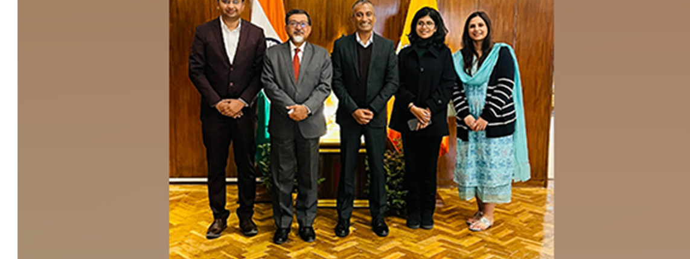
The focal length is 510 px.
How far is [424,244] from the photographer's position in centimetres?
308

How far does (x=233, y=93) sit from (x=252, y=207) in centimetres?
75

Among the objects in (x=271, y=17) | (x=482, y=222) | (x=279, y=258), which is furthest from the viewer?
(x=271, y=17)

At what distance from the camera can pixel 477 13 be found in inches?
124

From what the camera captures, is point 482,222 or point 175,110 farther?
point 175,110

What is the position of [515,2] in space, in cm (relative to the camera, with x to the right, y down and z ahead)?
(146, -110, 433)

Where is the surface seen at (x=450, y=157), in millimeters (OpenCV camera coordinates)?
(948, 255, 4572)

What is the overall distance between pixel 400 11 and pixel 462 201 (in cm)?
169

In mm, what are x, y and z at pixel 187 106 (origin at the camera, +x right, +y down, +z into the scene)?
(-1386, -203, 4550)

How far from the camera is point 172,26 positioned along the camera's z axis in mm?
4471

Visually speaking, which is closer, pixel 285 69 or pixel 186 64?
pixel 285 69

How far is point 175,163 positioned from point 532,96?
10.6 ft

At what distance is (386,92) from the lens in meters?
3.05

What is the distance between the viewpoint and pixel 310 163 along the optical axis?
10.1 feet

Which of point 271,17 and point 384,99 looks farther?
point 271,17

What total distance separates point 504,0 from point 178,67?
9.44 ft

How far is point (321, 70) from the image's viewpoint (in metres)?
3.02

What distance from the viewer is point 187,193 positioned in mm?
4338

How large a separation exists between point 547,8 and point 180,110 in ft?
10.9

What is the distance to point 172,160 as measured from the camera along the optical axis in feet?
15.3

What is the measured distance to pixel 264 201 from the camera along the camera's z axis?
4.02m

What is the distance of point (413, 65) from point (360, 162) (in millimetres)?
980

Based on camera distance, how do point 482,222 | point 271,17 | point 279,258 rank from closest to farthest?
point 279,258
point 482,222
point 271,17
